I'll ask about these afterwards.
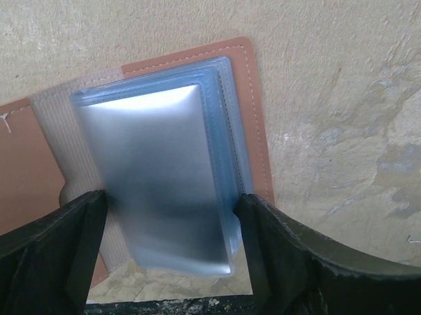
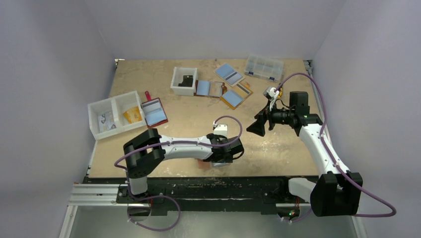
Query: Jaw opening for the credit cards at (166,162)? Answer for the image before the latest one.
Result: 0.072 metres.
